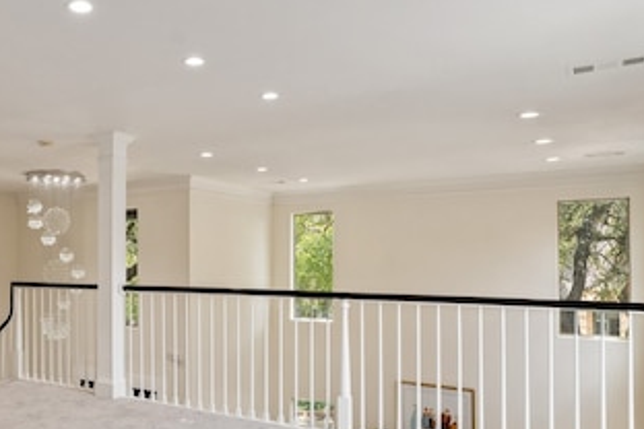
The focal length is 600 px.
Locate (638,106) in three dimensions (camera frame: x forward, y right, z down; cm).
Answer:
(500, 218, -74)

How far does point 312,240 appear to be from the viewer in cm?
974

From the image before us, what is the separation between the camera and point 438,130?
18.3 feet

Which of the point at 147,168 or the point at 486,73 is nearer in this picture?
the point at 486,73

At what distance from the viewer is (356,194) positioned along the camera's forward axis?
9284mm

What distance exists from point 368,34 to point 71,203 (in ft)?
21.7

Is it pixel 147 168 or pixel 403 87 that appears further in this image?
pixel 147 168

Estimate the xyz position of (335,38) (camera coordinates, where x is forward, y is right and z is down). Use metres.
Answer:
(3.24, 0.03, -0.89)

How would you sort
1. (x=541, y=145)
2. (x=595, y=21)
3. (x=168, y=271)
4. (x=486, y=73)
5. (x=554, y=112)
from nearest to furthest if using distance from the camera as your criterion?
1. (x=595, y=21)
2. (x=486, y=73)
3. (x=554, y=112)
4. (x=541, y=145)
5. (x=168, y=271)

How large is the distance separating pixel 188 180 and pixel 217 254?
1.21 meters

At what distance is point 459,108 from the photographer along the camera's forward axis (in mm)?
4803

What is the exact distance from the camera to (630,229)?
7.96 meters

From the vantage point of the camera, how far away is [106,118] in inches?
181

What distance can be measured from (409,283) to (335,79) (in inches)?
214

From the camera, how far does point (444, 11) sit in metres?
3.00

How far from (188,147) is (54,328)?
2.26m

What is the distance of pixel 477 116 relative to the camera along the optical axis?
5089 mm

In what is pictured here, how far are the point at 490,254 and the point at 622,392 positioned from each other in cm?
218

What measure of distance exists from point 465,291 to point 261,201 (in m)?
3.24

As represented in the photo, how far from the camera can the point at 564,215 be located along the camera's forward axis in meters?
8.33

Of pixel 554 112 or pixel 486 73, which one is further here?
pixel 554 112

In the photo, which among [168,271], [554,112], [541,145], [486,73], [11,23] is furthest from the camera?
[168,271]

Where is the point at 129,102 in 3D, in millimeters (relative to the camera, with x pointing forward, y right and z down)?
(4199, -1402, -811)
